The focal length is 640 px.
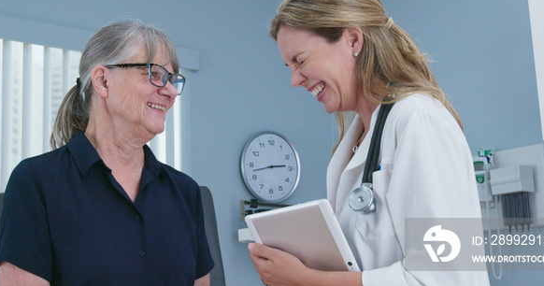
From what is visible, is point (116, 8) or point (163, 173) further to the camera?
point (116, 8)

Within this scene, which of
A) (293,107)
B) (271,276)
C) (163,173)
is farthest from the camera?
(293,107)

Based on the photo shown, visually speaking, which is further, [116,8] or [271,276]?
[116,8]

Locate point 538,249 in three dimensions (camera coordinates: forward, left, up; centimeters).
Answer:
(272, -112, -45)

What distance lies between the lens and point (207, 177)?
11.9 feet

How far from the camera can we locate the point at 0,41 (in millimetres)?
3126

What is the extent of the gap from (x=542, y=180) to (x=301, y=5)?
5.43 ft

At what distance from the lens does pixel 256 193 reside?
374cm

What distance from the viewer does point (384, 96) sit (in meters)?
1.39

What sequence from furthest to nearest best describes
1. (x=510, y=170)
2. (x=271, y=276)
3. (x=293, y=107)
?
(x=293, y=107) → (x=510, y=170) → (x=271, y=276)

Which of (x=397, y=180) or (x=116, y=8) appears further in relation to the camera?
(x=116, y=8)

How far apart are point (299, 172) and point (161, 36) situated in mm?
2268

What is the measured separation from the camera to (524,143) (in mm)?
2830

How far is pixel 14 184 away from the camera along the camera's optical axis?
1468 mm

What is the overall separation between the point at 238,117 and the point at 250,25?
626 mm

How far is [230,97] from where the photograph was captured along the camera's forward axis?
384 cm

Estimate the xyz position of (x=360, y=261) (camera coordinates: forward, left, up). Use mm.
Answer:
(1321, -182, -244)

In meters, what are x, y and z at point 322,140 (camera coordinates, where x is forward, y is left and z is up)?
(4.21, -0.33, 0.02)

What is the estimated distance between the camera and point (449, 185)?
1.20 m

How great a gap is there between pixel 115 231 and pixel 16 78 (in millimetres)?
1913

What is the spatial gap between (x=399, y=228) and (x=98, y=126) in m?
0.86

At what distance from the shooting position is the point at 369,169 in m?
1.33

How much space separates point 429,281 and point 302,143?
2948mm
